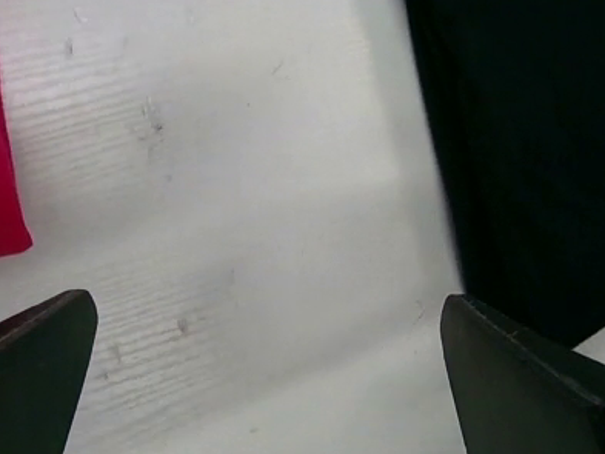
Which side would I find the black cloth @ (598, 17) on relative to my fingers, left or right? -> right
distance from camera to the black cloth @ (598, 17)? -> 30.8 centimetres
